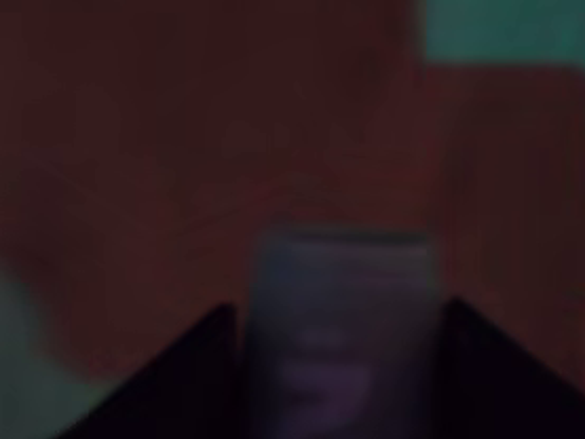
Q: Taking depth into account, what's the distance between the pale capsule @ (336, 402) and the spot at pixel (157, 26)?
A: 9.5 cm
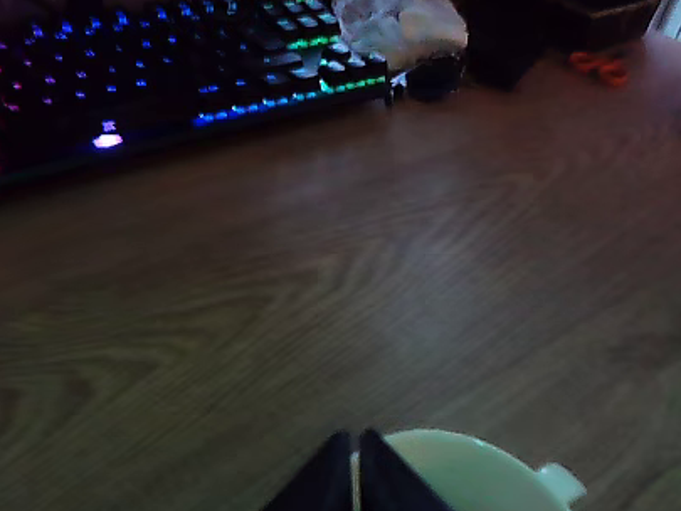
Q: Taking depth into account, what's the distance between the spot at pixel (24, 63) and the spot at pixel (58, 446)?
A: 24.8 cm
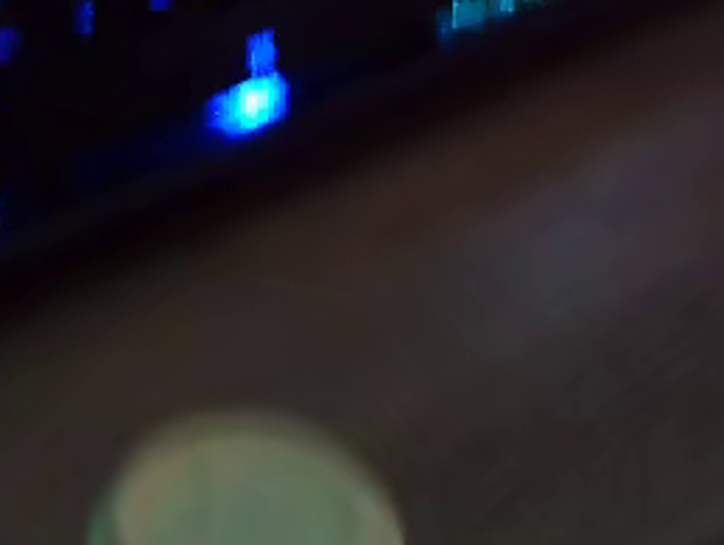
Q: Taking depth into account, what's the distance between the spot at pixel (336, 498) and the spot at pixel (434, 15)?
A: 17.4 cm
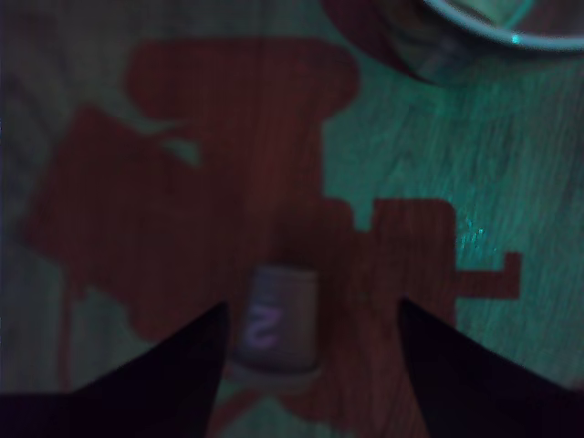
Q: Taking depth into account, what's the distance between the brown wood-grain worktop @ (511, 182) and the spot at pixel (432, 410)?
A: 9.6 cm
